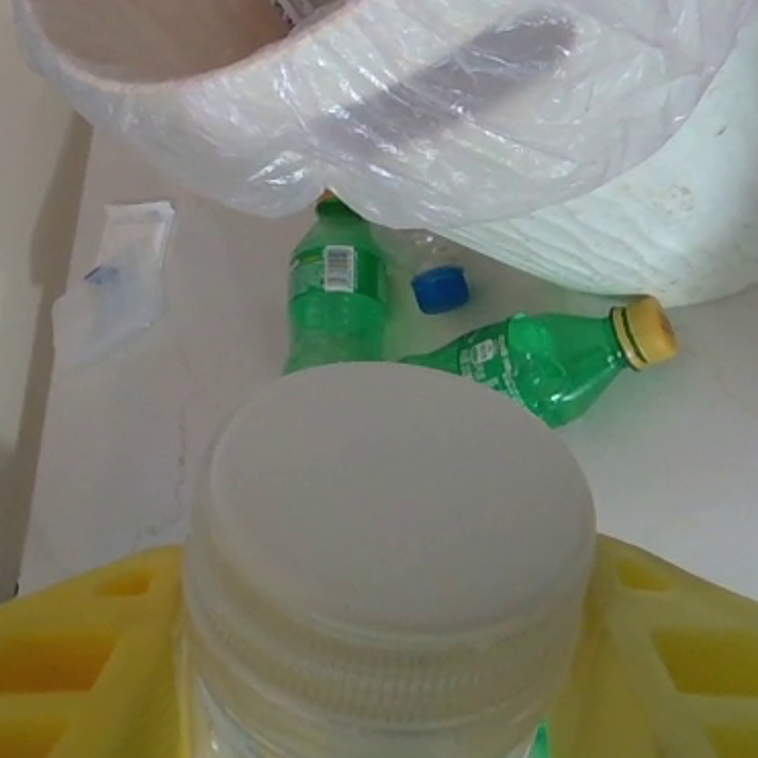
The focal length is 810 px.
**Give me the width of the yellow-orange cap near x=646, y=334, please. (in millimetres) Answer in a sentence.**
I'd estimate 23 mm.

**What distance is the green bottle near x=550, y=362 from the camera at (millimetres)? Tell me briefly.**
Depth: 380 mm.

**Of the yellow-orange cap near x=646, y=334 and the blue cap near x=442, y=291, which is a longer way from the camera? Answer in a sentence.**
It would be the blue cap.

